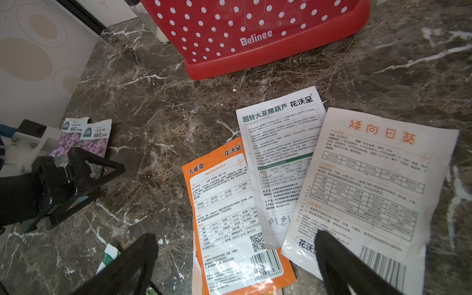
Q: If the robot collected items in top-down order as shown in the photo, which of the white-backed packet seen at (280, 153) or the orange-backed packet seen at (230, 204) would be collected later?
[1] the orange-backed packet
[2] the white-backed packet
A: 1
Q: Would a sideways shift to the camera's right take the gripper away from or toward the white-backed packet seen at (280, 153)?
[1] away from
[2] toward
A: 2
